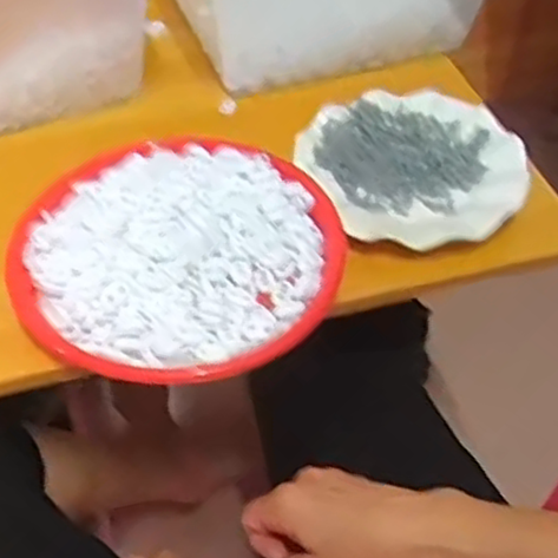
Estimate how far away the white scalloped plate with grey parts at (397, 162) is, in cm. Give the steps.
Edges: (294, 162), (530, 162)
Real size ≈ 19.1 cm
Size in pixels = 530 - 294 = 236 px
Focal length ≈ 830 px
Depth = focal length · real size / size in pixels = 830 · 19.1 / 236 = 67.2 cm
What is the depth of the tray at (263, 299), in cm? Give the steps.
Edges: (6, 262), (344, 262)
Real size ≈ 24.7 cm
Size in pixels = 344 - 6 = 338 px
Depth = focal length · real size / size in pixels = 830 · 24.7 / 338 = 60.7 cm
